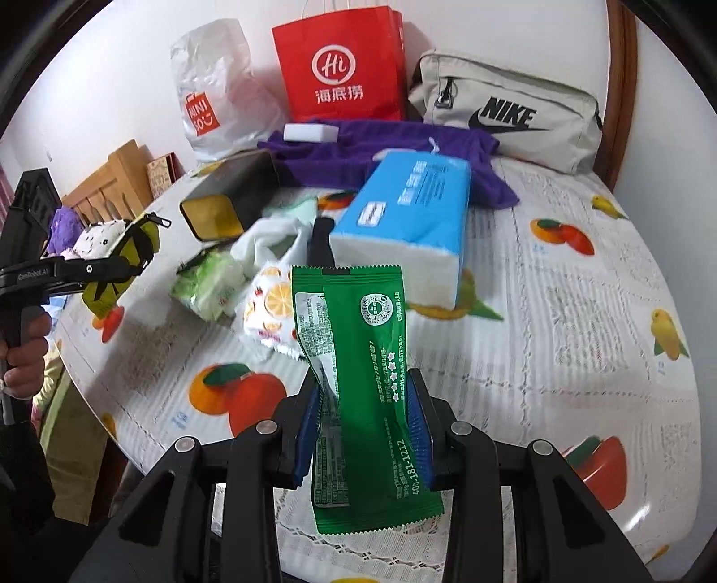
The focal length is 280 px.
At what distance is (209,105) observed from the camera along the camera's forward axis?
37.3 centimetres

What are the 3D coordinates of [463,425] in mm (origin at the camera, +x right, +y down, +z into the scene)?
(31, 38, 78)

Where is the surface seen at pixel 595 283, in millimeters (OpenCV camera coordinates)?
(223, -21, 197)

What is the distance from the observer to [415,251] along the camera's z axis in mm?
167

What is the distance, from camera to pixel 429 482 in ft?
0.21

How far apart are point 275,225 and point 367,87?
1.250 feet

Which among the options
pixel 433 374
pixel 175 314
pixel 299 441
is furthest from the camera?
pixel 175 314

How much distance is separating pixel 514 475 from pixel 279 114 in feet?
2.14

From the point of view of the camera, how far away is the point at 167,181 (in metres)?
0.72

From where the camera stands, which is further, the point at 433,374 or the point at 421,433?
the point at 433,374

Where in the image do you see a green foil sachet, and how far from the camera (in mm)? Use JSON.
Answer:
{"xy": [359, 372], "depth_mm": 110}

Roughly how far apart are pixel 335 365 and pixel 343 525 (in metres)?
0.07

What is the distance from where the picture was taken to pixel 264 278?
20.2 centimetres

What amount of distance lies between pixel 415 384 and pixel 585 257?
25.2 cm

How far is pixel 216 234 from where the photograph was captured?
286 mm

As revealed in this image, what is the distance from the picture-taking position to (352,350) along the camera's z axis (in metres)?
0.11

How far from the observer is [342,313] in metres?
0.12

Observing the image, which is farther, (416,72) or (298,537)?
(416,72)

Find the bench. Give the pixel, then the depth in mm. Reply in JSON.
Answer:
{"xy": [560, 287], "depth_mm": 198}
